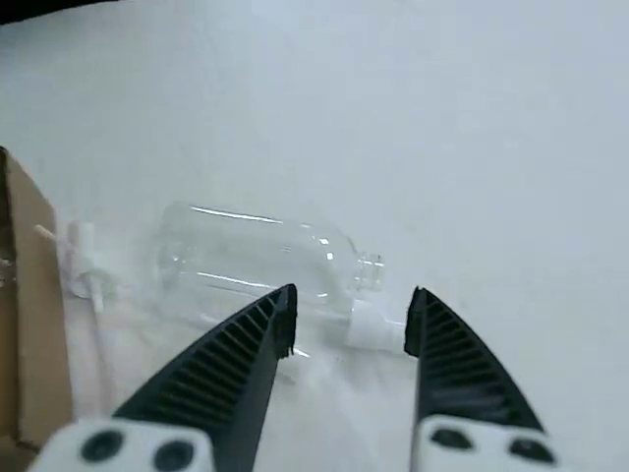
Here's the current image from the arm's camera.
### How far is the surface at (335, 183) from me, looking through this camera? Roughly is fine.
30 cm

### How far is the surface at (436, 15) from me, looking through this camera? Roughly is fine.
42 cm

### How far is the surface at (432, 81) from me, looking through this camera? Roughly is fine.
37 cm

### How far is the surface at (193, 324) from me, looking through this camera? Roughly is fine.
24 cm

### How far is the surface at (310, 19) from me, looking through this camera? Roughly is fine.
42 cm

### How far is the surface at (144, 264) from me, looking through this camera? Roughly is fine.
26 cm

